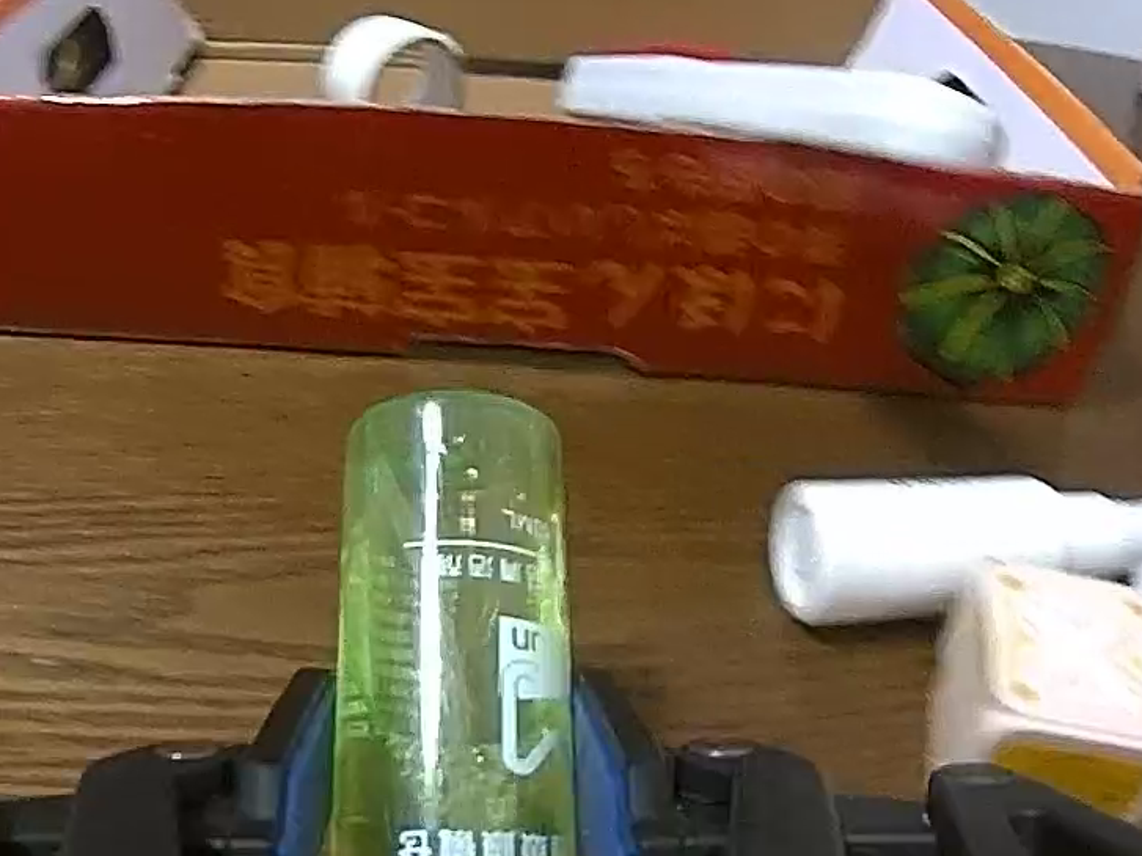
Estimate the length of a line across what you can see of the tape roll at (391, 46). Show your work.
Actual span: about 4.8 cm
Edges: (323, 57), (464, 64)
Span in the image = sqrt((464 - 323)^2 + (64 - 57)^2) = 141 px
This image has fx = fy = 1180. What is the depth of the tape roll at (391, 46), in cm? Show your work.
Depth = focal length * actual span / span in the image = 1180 * 4.8 / 141 = 40.2 cm
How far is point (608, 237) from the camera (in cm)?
27.7
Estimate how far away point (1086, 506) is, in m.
0.231
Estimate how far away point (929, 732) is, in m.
0.210
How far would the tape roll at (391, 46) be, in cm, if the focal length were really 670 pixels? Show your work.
Depth = focal length * actual span / span in the image = 670 * 4.8 / 141 = 22.8 cm
